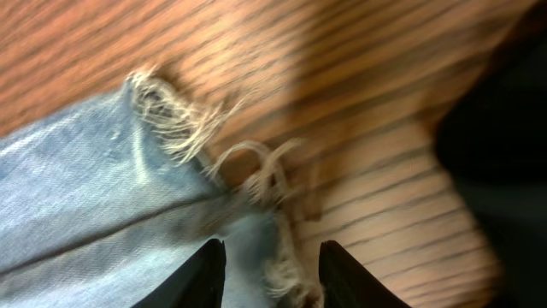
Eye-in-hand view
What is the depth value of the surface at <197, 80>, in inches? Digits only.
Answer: 3.5
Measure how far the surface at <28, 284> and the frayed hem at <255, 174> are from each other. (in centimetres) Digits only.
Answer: 13.1
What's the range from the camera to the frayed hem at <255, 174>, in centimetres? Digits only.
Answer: 10.1
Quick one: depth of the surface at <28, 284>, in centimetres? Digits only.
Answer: 13.4
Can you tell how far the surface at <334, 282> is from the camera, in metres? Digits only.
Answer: 0.076
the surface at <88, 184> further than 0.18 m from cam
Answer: no
